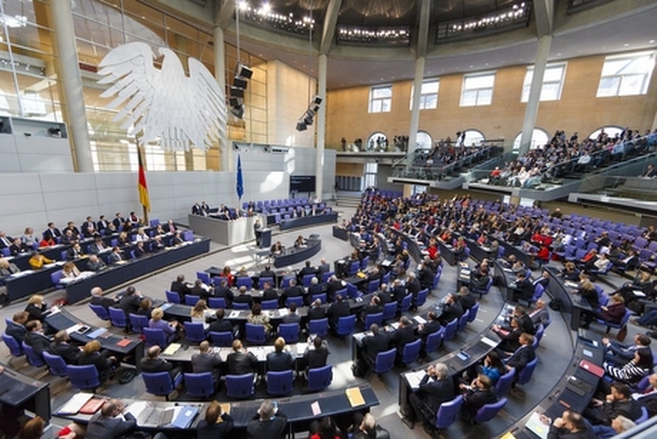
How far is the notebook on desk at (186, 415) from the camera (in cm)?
347.9
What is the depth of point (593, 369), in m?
4.379
